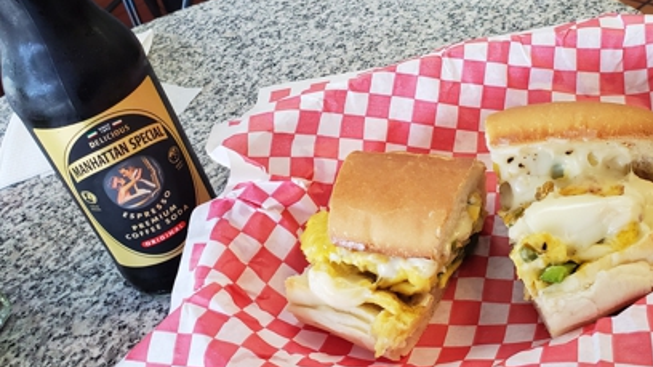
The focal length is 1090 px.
**Question:** What's the gold bottle label seen at (x=130, y=177)'s width? Roughly is fine.
**Answer:** around 70 millimeters

